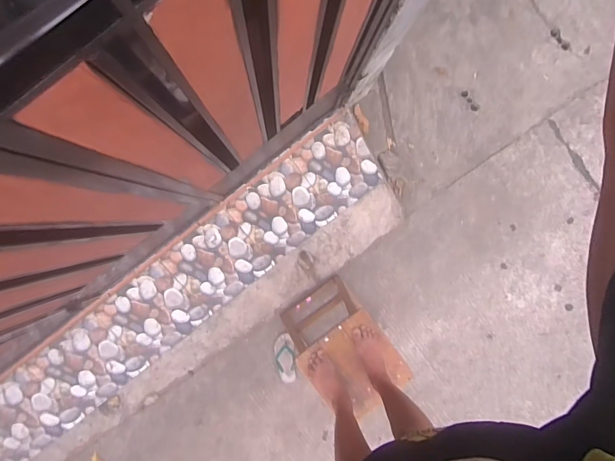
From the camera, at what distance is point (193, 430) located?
6.743 ft

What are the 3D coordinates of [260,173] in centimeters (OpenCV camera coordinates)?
(-22.7, -27.5, 189.3)

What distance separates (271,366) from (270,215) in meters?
0.815

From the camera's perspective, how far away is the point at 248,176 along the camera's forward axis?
1.876 meters

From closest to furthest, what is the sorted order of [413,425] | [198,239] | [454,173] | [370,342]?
[413,425] < [370,342] < [198,239] < [454,173]

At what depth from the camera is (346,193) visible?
202.6 centimetres

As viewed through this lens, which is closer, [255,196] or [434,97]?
[255,196]

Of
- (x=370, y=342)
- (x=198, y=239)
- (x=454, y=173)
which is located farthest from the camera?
(x=454, y=173)

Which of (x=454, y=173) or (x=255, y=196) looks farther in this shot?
(x=454, y=173)

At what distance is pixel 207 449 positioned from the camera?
206.3cm

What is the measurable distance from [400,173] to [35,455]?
2.431m

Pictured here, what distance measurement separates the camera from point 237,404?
6.838 ft

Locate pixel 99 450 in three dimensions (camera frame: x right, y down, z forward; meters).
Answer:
(-1.092, 1.156, 2.044)

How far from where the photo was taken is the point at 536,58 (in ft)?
7.425

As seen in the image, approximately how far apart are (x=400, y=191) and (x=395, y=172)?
107mm

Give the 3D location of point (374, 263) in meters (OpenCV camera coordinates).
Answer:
(0.362, 0.178, 2.098)

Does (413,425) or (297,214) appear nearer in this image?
(413,425)

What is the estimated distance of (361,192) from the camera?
2.041 metres

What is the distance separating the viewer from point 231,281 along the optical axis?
2.002 metres

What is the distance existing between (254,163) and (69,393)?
149.5 centimetres

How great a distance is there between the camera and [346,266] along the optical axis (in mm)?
2074

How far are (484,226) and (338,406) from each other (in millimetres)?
1390

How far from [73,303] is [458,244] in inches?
74.45
